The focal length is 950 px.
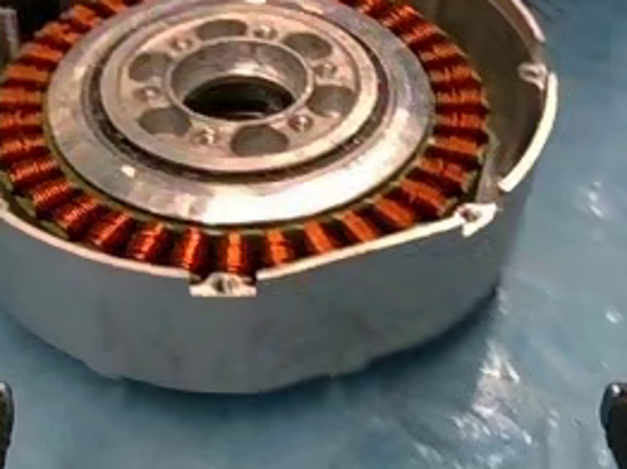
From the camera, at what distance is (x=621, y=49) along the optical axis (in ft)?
0.684

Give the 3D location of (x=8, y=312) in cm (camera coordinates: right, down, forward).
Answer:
(-5.0, 1.3, 15.0)

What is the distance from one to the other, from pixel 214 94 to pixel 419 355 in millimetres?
53

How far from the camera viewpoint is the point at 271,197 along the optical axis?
133mm

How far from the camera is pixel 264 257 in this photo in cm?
13.0

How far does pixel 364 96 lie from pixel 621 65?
0.265 ft

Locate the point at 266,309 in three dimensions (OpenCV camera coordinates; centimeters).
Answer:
(-0.6, 1.0, 11.9)

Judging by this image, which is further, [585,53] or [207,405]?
[585,53]

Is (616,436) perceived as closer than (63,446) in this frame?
Yes

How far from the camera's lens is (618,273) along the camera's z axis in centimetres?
16.4

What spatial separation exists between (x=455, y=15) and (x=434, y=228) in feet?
0.192

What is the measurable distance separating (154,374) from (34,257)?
0.023 meters

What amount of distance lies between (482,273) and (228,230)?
3.7 cm

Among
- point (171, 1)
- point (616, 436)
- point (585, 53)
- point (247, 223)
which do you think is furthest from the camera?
point (585, 53)

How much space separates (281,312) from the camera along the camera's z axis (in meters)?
0.120

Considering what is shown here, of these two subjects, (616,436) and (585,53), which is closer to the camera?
(616,436)

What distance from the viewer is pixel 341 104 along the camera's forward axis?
148mm

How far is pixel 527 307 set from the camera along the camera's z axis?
6.19 inches

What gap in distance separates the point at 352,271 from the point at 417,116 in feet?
0.121

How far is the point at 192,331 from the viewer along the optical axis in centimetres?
12.0

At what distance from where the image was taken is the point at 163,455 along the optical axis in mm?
133

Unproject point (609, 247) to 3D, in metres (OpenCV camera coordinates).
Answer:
(0.051, 0.003, 0.168)

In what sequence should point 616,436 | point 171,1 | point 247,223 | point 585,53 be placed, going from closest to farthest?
point 616,436, point 247,223, point 171,1, point 585,53
